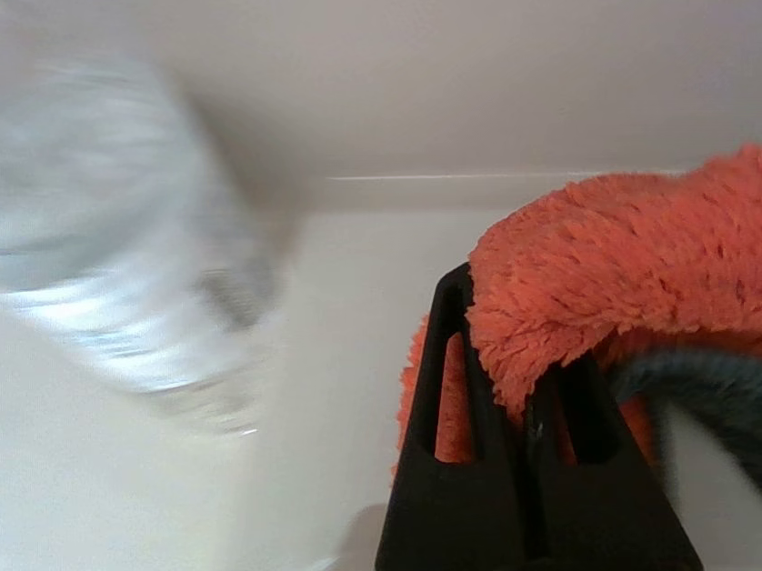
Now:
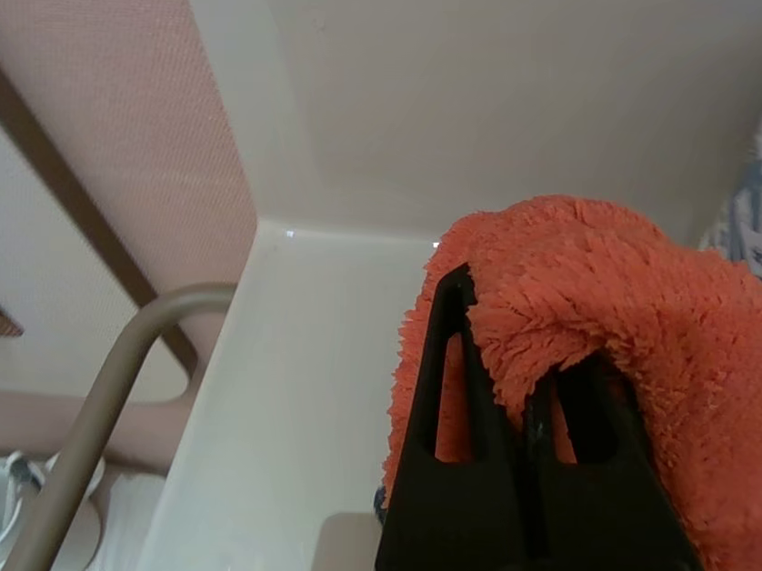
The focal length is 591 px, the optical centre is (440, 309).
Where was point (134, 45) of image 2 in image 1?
out of view
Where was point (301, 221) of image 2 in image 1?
out of view
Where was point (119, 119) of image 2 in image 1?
out of view
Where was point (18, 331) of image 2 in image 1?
out of view
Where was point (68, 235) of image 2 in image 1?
out of view
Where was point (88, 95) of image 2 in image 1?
out of view
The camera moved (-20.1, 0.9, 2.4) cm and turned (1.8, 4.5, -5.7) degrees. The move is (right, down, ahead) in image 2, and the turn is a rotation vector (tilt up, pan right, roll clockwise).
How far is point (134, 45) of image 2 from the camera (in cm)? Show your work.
Same point in image 1: out of view, so can't triangulate
Depth by eye ≈ 20.6 cm
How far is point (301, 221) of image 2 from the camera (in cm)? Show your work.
Same point in image 1: out of view, so can't triangulate
Depth by eye ≈ 25.1 cm
